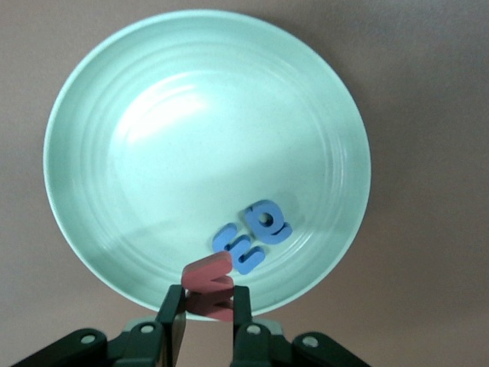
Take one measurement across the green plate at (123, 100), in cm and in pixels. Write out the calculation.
Real span: about 19.4 cm
Edges: (44, 154), (370, 168)
Span in the image = sqrt((370 - 44)^2 + (168 - 154)^2) = 326 px
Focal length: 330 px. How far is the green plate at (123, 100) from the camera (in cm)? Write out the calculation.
Distance = focal length * real span / span in the image = 330 * 19.4 / 326 = 19.6 cm
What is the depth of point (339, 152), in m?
0.20
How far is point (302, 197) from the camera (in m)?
0.23
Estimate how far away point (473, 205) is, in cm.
22.8
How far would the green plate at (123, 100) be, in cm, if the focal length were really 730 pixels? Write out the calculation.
Distance = focal length * real span / span in the image = 730 * 19.4 / 326 = 43.4 cm
